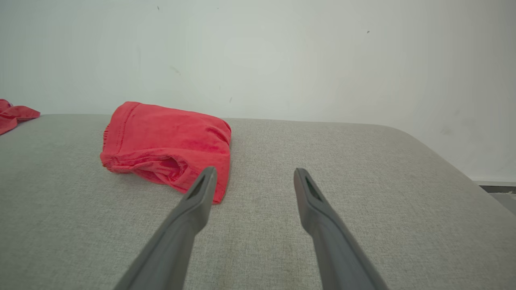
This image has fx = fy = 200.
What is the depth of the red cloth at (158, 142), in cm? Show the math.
True span ≈ 15.3 cm
Edges: (107, 127), (229, 164)
Span in the image = √((229 − 107)² + (164 − 127)²) = 127 px
Depth = focal length × true span ÷ span in the image = 200 × 15.3 ÷ 127 = 24.1 cm
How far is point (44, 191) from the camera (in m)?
0.230
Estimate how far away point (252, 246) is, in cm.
18.6
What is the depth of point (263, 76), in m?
0.594
